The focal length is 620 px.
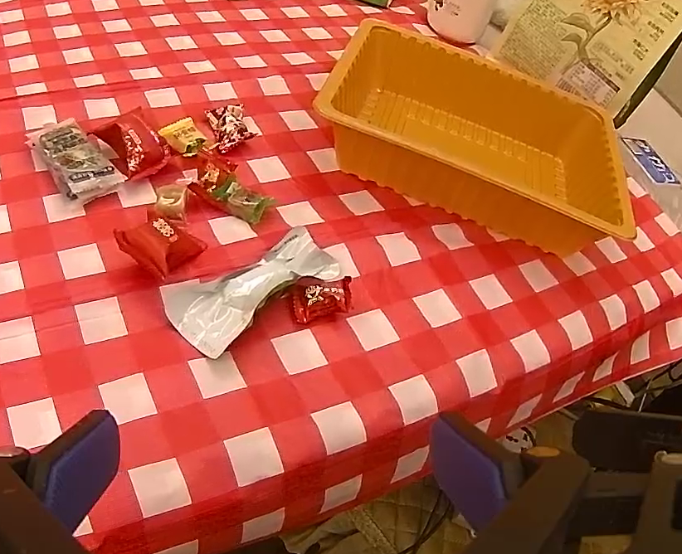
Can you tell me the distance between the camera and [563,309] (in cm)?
48.4

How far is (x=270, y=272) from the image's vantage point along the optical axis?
1.309 feet

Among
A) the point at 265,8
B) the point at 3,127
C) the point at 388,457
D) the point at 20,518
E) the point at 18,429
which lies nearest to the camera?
the point at 20,518

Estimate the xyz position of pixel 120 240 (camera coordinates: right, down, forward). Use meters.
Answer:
(-0.139, -0.023, 0.374)

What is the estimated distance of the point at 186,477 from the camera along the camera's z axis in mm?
318

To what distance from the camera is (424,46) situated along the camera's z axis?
601 mm

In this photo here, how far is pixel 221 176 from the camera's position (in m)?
0.456

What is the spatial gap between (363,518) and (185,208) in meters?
0.427

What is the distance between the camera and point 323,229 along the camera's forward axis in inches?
18.26

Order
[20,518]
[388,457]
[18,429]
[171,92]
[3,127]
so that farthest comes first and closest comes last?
[171,92]
[3,127]
[388,457]
[18,429]
[20,518]

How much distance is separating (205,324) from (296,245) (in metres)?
0.084

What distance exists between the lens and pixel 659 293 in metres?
0.540

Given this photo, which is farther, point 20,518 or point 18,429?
point 18,429

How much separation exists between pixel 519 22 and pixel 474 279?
1.391ft

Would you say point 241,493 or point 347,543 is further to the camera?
point 347,543

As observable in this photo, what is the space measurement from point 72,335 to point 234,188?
16.9 centimetres

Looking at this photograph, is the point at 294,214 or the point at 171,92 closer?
the point at 294,214

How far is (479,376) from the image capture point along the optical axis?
1.375 ft

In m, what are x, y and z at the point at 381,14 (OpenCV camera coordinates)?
(0.059, -0.349, 0.775)

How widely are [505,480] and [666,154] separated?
2.619 feet

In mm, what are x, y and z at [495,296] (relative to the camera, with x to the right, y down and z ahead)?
(121, 15, 473)

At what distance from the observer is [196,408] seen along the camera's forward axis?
346mm

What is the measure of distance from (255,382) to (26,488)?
0.290m
